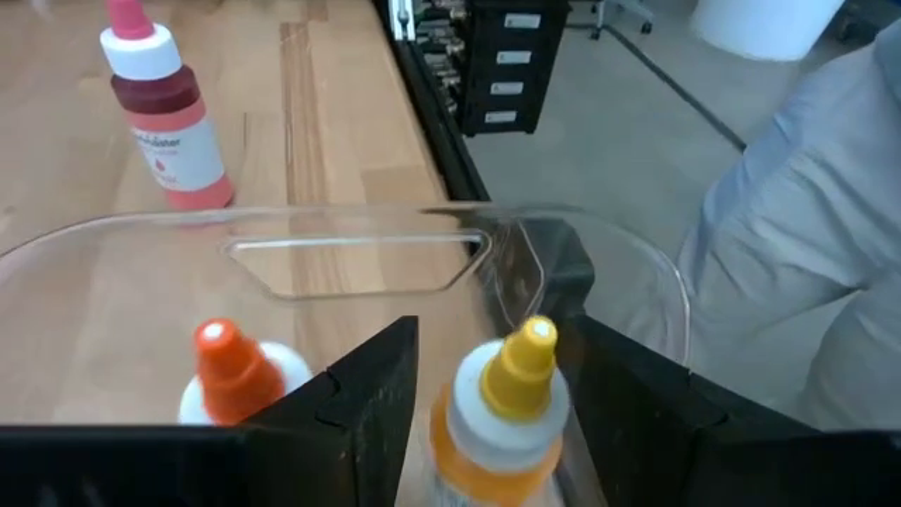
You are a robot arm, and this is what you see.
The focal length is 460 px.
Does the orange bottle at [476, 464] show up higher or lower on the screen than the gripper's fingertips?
Lower.

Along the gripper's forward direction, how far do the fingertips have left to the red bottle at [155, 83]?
About 121 mm.

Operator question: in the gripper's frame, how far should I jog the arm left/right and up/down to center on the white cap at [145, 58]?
Left 145 mm and up 70 mm.

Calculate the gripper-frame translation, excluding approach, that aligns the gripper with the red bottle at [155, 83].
Left 146 mm and up 60 mm.

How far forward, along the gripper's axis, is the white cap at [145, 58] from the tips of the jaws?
About 117 mm.

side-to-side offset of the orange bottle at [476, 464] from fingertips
Left 6 mm.

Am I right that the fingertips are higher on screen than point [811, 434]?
Yes.

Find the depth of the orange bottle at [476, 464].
About 94 mm.

